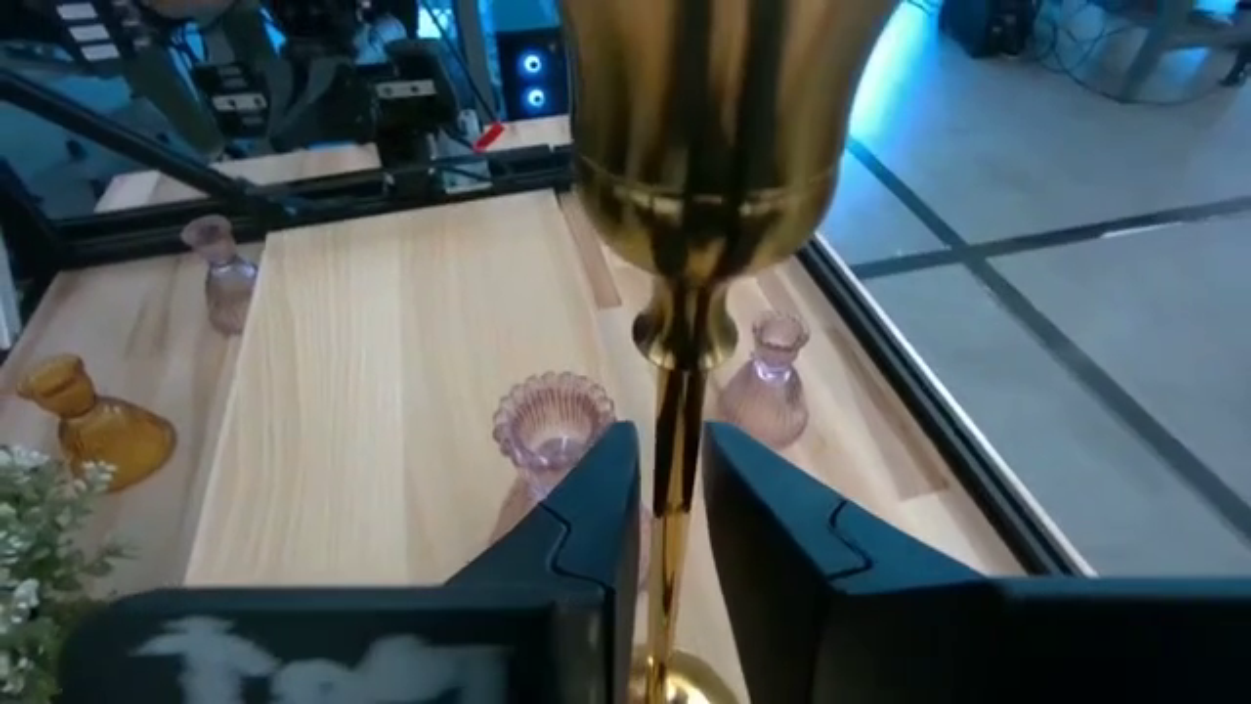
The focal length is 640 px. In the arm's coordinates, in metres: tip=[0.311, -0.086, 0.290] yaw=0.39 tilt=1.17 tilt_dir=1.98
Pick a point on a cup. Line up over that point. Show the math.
Cup: at (714, 118)
Spot straight below the gripper: below the picture
Gap right in the picture ≈ 0.002 m
Gap up in the picture ≈ -0.007 m (as if seen from straight overhead; perspective puts the point's pixel above the landing spot)
Picture right, in the arm's axes = (cos(yaw), sin(yaw)) = (cos(0.39), sin(0.39)) = (0.925, 0.380)
Picture up, in the arm's axes = (-sin(yaw), cos(yaw)) = (-0.380, 0.925)
Move = gap right × picture right + gap up × picture up = 0.002 × (0.925, 0.380) + (-0.007) × (-0.380, 0.925) = (0.005, -0.006) m
Target = tip + move = (0.311, -0.086) + (0.005, -0.006) = (0.316, -0.092) m
Length of the move = √(0.005² + (-0.006)²) = 0.008 m
Lined up to begin with (within 0.02 m)? 0.008 < 0.02, so yes
